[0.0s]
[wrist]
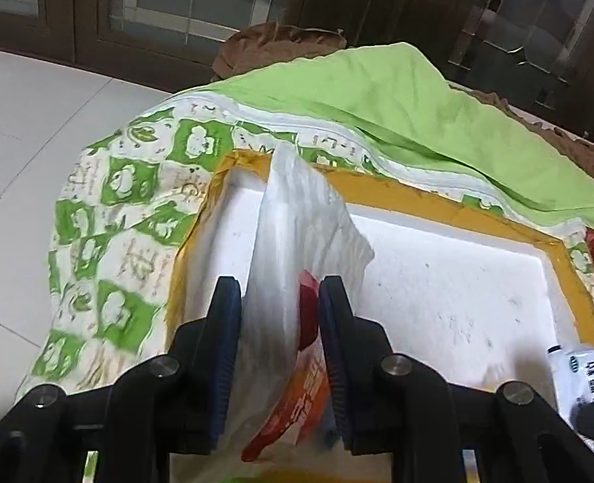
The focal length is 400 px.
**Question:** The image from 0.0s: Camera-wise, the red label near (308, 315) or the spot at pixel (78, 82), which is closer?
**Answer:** The red label near (308, 315)

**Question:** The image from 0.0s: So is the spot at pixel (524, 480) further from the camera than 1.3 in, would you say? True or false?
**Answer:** True

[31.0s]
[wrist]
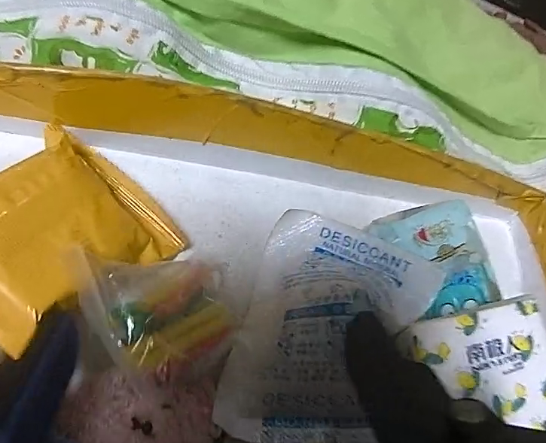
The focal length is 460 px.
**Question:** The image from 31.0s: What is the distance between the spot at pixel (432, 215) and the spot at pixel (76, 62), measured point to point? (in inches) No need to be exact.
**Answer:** 6 in

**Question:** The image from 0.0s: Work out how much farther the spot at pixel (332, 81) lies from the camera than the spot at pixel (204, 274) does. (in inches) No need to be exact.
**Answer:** 4 in

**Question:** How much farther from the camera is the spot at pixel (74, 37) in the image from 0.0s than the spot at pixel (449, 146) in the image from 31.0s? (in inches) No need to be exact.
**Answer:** 31 in

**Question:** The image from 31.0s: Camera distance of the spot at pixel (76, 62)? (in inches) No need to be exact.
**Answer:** 6 in

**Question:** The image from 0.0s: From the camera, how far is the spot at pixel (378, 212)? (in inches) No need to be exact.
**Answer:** 12 in

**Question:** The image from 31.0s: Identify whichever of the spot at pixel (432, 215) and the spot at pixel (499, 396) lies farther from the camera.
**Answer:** The spot at pixel (432, 215)

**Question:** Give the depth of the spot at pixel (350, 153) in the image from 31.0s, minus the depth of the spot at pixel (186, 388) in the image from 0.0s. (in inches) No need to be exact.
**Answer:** 4 in

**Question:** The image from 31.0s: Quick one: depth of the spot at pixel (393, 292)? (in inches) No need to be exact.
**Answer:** 6 in

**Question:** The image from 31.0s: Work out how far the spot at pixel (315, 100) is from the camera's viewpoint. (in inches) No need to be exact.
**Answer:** 8 in

